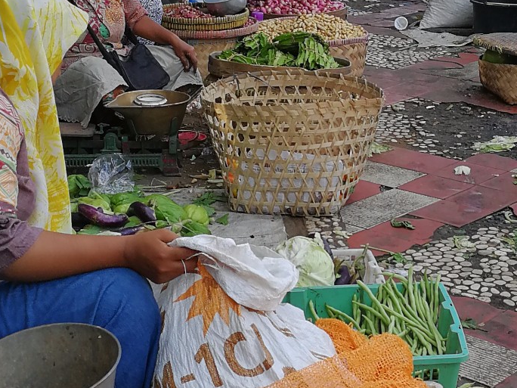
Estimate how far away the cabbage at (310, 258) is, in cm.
355.3
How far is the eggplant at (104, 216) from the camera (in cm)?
377.9
